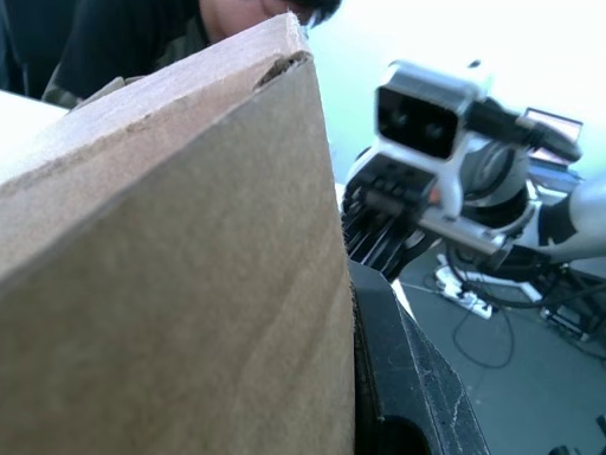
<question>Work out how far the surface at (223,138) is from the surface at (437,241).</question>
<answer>approx. 217 millimetres</answer>
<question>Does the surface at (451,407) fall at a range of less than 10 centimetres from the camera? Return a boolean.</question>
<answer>true</answer>
